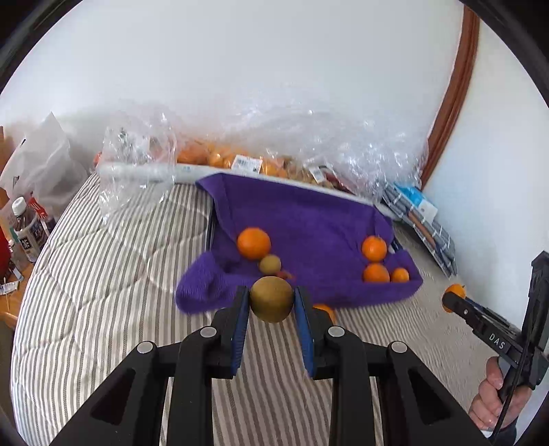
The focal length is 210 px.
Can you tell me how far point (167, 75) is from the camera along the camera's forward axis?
310 millimetres

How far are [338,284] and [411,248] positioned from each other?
1.074 ft

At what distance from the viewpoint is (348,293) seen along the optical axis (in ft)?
0.754

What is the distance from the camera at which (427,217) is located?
48.3 cm

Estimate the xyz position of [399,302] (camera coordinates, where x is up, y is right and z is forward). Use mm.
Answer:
(-102, 205, 280)

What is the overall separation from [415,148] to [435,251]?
253 mm

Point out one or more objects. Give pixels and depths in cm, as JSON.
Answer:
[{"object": "green-brown fruit", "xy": [271, 298], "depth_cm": 11.1}]

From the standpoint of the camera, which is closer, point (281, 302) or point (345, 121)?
point (281, 302)

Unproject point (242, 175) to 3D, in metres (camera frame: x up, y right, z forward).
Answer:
(0.105, -0.047, 0.340)

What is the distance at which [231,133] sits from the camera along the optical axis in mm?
409

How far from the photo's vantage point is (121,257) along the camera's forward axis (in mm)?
205

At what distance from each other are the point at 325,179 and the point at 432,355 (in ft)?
1.364

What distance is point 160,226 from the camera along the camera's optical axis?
0.258m

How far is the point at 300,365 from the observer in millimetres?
179

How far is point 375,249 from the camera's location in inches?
11.90

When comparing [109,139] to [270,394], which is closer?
[270,394]

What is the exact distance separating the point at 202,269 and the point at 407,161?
44.5 cm

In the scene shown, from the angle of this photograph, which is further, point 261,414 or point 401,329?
point 401,329
